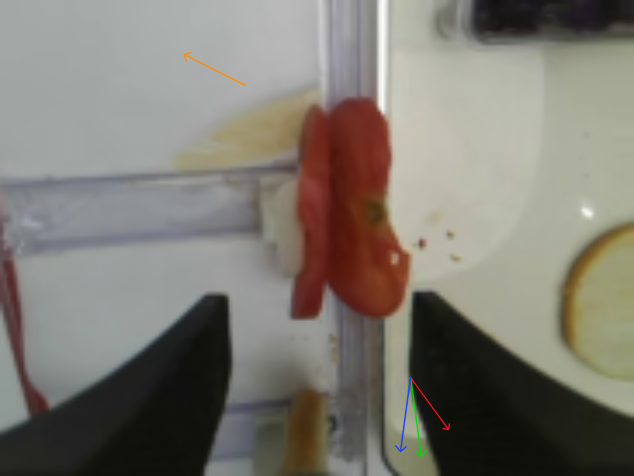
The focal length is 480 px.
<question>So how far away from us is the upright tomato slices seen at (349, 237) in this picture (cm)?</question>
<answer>20.0cm</answer>
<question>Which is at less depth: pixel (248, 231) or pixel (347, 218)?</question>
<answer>pixel (347, 218)</answer>
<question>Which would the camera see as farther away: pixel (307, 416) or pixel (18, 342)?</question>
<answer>pixel (18, 342)</answer>
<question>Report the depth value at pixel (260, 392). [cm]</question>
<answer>27.3cm</answer>
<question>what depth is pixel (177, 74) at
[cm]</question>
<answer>22.2cm</answer>
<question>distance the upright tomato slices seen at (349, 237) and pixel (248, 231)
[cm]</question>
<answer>6.6cm</answer>
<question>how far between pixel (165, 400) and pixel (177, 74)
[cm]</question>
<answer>17.8cm</answer>
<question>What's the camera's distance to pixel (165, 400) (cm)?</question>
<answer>7.5cm</answer>
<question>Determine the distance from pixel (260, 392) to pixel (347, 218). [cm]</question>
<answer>13.1cm</answer>
